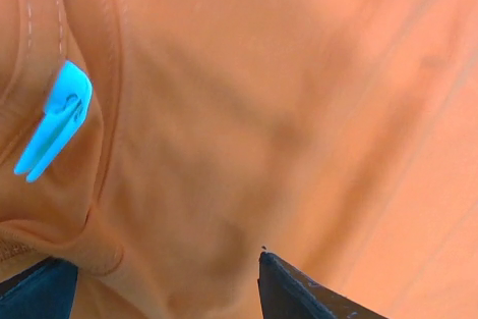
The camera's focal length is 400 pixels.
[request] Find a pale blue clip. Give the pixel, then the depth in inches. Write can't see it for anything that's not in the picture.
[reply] (56,119), 4.7 inches
